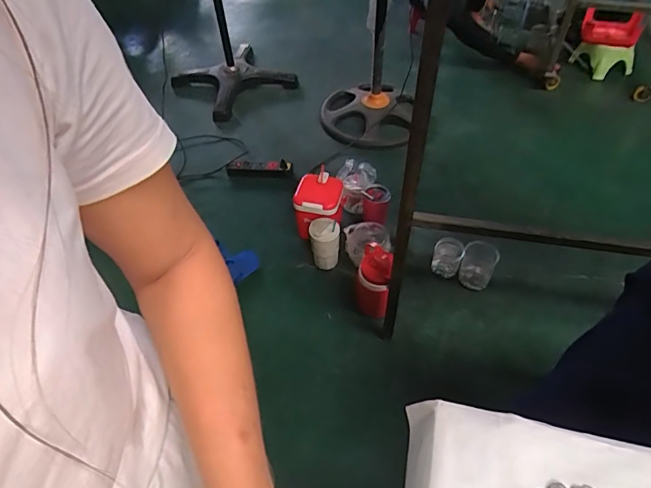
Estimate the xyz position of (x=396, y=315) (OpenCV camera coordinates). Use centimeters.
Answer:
(20.6, 20.8, 133.7)

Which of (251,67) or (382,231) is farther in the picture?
(251,67)

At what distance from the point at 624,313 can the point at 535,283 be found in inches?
34.46

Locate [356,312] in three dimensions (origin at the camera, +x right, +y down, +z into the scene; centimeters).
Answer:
(9.4, 20.8, 139.8)

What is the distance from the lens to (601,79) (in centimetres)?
203.7

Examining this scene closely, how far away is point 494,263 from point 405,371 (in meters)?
0.438

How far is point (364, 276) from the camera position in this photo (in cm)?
132.1

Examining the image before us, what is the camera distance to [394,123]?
1.975 meters

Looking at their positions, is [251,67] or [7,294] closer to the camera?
[7,294]

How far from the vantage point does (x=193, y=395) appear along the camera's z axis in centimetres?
31.1

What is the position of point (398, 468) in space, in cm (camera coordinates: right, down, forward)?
(17.9, 55.0, 113.1)

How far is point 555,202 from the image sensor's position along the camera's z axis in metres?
1.631

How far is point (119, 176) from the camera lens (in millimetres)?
256

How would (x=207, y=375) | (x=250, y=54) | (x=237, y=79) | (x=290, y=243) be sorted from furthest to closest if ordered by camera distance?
(x=250, y=54) → (x=237, y=79) → (x=290, y=243) → (x=207, y=375)

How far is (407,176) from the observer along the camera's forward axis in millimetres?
954

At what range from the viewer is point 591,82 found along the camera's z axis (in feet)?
6.797

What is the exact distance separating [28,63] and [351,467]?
1201 millimetres

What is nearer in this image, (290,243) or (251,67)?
(290,243)

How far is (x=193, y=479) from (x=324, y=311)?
1090mm

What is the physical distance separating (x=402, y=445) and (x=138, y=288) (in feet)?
3.161

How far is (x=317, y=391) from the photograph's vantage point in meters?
1.301

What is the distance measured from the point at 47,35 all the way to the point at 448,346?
4.144 feet

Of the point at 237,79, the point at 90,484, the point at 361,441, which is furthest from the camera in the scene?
the point at 237,79
